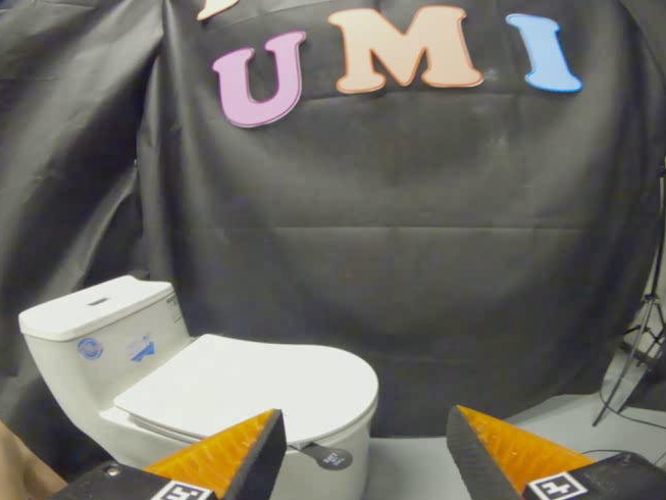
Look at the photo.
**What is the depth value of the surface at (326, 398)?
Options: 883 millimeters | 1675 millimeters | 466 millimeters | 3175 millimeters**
466 millimeters

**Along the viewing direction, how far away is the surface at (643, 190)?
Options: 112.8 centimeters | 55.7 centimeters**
55.7 centimeters

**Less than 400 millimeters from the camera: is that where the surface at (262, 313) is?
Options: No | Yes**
No

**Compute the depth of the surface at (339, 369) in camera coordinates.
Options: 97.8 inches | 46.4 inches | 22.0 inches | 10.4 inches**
22.0 inches

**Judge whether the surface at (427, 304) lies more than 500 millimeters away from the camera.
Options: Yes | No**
Yes

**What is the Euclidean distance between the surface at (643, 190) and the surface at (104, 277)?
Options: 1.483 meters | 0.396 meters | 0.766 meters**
1.483 meters

